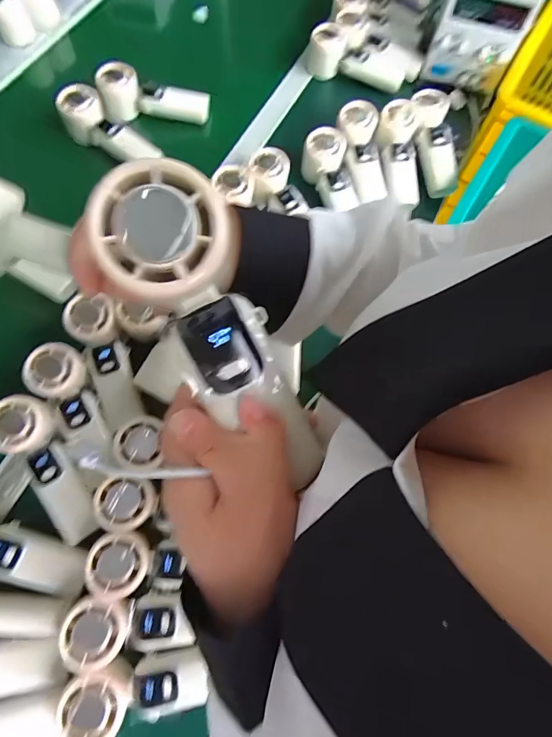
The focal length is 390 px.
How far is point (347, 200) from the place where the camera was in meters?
0.562

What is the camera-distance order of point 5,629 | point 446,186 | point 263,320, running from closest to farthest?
1. point 263,320
2. point 5,629
3. point 446,186

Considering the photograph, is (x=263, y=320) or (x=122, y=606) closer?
(x=263, y=320)

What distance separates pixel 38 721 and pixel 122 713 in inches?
2.95

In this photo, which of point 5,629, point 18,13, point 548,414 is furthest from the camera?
point 18,13

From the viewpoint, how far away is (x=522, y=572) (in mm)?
111

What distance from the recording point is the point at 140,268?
15.7cm

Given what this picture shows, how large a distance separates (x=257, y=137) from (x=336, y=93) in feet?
0.518

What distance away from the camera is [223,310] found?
0.174 metres

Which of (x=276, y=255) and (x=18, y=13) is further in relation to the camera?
(x=18, y=13)

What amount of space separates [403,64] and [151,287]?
2.483 feet

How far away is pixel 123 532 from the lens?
0.377m

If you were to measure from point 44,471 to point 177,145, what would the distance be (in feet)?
1.894

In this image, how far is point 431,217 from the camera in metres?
0.642

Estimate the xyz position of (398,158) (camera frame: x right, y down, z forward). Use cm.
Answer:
(18.6, -31.9, 58.6)

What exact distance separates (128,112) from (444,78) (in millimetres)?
548

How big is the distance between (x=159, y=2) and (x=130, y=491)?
1162mm

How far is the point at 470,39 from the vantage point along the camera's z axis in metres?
0.609

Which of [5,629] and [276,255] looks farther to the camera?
[5,629]

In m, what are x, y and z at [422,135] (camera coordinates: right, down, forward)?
(0.225, -0.358, 0.595)

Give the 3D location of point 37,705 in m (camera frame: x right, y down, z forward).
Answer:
(-0.218, 0.308, 0.352)

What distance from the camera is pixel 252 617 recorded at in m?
0.164

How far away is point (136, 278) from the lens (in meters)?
0.157
